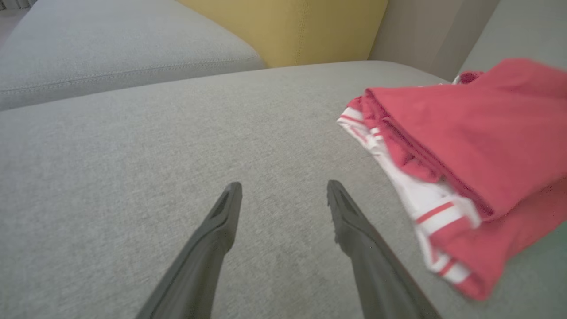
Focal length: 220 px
What's the z-distance of the striped hem located at (425, 200) from the camera? (in mm) Just the number.
Answer: 159
What's the z-distance of point (233, 39) from the camera? (in mm) Just the number.
Answer: 559
What's the z-distance of point (244, 11) from the camera? (in mm) Just the number.
Answer: 614
